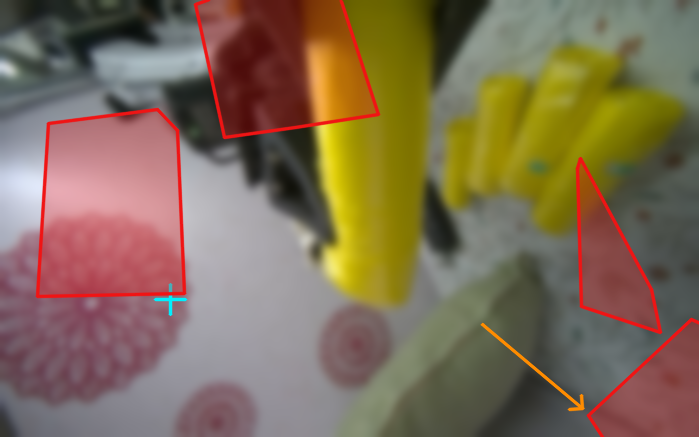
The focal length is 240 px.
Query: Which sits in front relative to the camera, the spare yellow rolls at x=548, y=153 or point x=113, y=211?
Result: the spare yellow rolls at x=548, y=153
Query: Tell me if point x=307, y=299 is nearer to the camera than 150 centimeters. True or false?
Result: true
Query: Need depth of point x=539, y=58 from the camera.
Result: 24.8 centimeters
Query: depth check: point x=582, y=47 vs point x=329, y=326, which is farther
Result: point x=329, y=326
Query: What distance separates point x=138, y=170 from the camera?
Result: 60.7 centimeters
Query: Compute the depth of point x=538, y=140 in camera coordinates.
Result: 23.9 centimeters
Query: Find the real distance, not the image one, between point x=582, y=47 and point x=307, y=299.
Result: 67.5 centimeters
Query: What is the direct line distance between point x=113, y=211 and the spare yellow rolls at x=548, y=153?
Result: 85.7 centimeters
